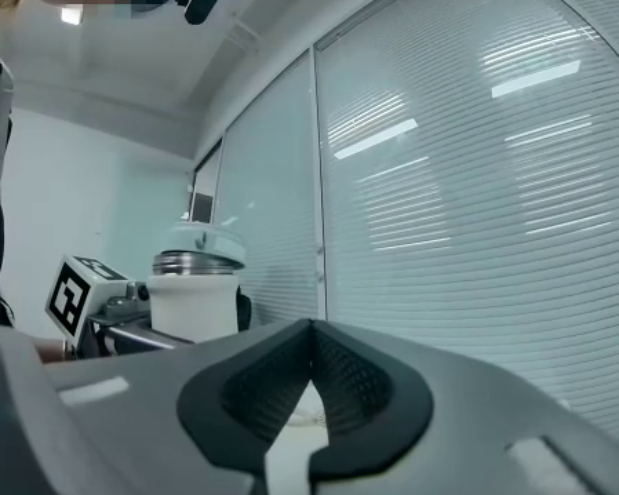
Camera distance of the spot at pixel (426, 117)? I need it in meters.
0.499 m

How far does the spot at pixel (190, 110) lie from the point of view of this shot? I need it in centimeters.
216.0 cm

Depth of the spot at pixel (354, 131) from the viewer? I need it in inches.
26.9 in

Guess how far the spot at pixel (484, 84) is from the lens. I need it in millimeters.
367 mm

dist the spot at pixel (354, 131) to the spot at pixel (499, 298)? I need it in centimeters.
68.3 cm

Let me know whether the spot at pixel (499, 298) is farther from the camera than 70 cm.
no

